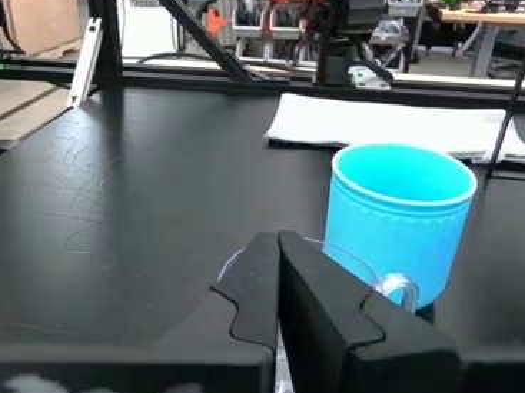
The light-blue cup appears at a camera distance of 264 mm.
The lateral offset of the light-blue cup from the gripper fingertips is 97 mm right.
